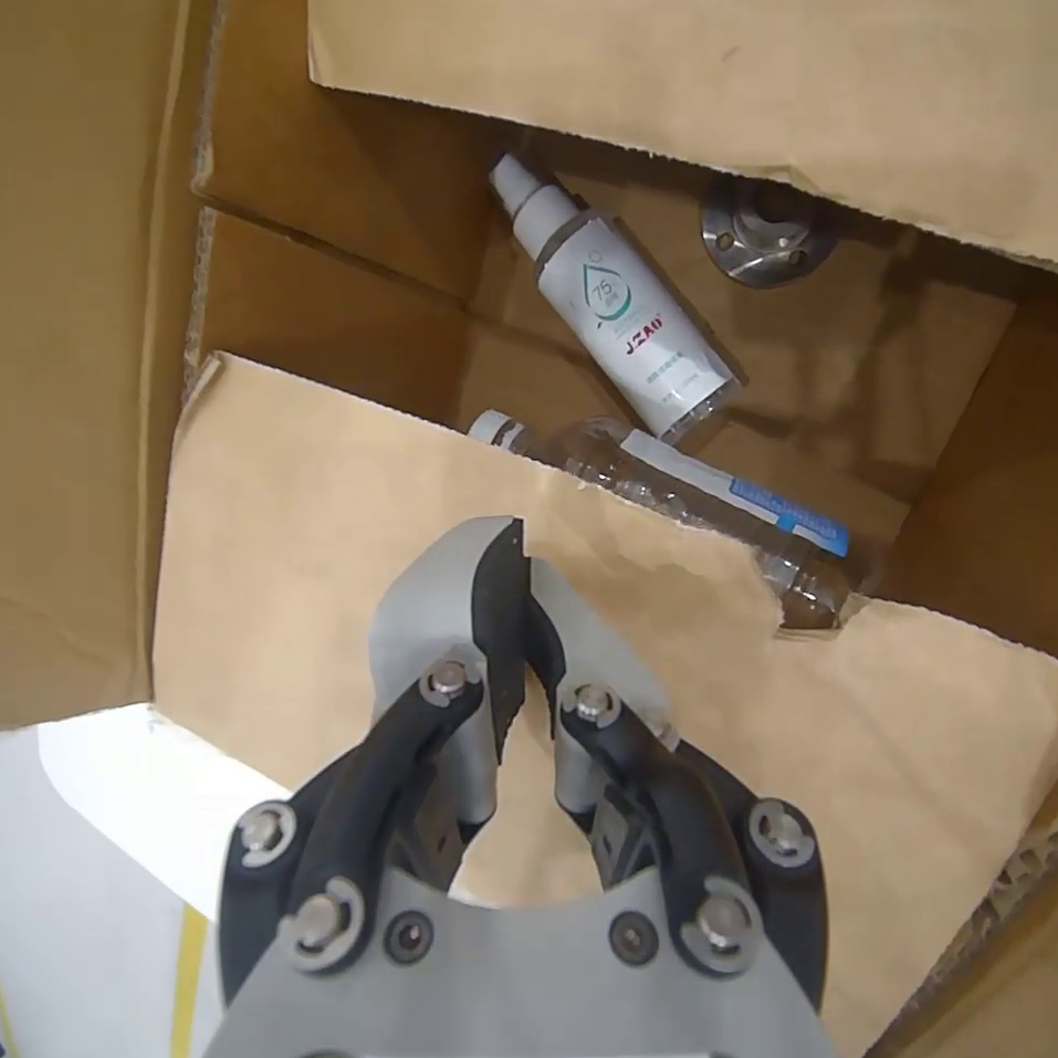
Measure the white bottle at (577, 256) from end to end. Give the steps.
Physical size ≈ 13.7 cm
Opposite edges: (500, 159), (705, 418)
Apparent size = √((705 − 500)² + (418 − 159)²) = 330 px
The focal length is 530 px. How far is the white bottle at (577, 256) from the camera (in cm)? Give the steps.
Depth = focal length × physical size / apparent size = 530 × 13.7 / 330 = 22.0 cm
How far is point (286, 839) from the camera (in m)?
0.072
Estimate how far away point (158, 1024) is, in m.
1.894
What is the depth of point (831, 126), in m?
0.098
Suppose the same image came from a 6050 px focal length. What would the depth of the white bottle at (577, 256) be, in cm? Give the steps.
Depth = focal length × physical size / apparent size = 6050 × 13.7 / 330 = 251.2 cm
